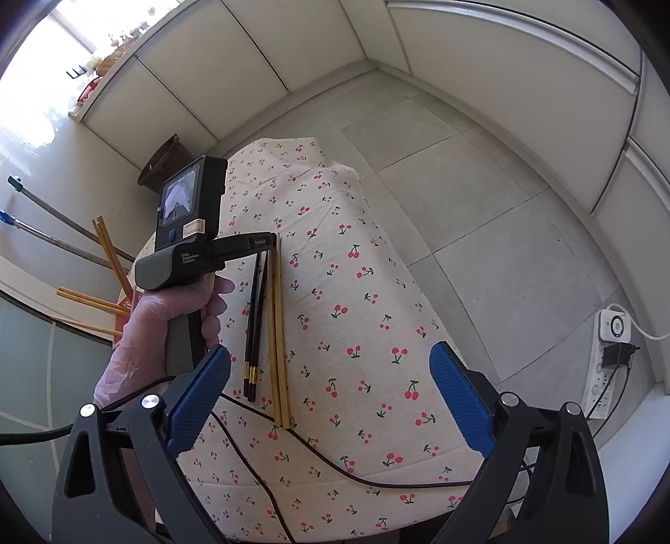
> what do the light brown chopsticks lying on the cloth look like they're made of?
they look like they're made of wood or bamboo.
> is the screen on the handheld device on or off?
on, showing an image
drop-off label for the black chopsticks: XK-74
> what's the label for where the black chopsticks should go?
the black chopsticks should go to XK-74.
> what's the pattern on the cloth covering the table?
small red cherries
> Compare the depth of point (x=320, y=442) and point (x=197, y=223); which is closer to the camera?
Point (x=197, y=223).
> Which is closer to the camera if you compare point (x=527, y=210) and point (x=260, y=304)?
Point (x=260, y=304).
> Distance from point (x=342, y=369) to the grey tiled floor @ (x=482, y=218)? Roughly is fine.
0.47 metres.
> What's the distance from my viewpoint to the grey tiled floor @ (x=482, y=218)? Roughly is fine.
0.49 metres.
